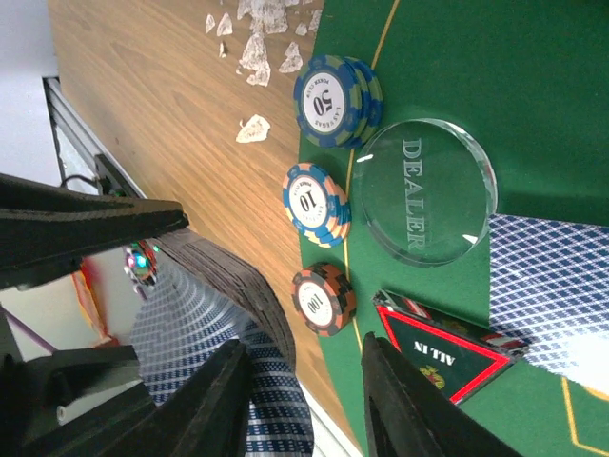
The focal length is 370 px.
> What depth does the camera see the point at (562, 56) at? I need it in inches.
The point at (562, 56) has a depth from the camera of 4.3 inches.
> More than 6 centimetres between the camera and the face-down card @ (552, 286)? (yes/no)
Yes
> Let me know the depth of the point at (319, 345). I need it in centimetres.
The range from the camera to the point at (319, 345) is 24.4 centimetres.
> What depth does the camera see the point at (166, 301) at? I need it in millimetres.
The point at (166, 301) has a depth from the camera of 123 millimetres.
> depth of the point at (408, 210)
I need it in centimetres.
The estimated depth of the point at (408, 210) from the camera is 15.3 centimetres.
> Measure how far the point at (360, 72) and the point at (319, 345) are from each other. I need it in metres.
A string stretched from the point at (360, 72) to the point at (319, 345) would measure 0.167 metres.
